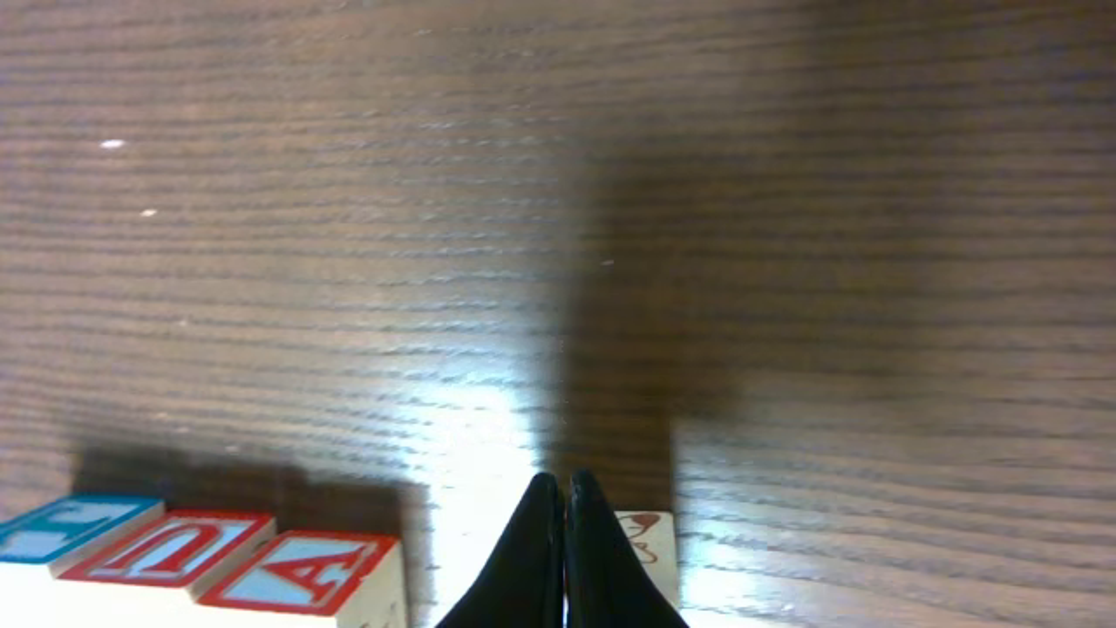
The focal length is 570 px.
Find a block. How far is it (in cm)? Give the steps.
Pixel: (319, 581)
Edge pixels: (224, 579), (403, 579)
Span in pixels = 403 - 224 = 179 px
Real span ≈ 3.6 cm
Distance from the camera = focal length × real span / span in pixels = 570 × 3.6 / 179 = 11.5 cm
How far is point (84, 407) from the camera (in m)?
0.14
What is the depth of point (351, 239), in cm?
12.3
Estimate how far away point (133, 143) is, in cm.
12.9
